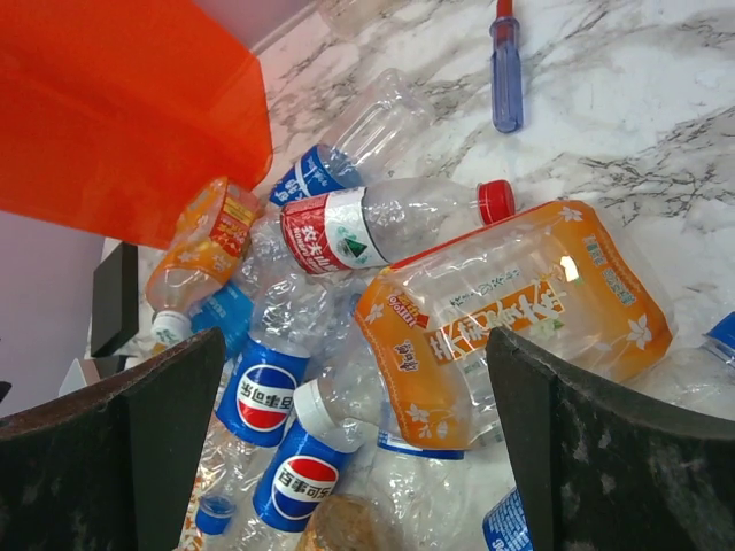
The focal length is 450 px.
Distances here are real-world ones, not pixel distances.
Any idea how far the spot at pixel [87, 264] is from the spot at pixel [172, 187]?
about 446mm
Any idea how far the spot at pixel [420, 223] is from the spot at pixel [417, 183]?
about 30mm
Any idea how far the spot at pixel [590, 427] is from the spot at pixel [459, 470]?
about 260mm
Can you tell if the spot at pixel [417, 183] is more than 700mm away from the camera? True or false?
false
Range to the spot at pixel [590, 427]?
about 78mm
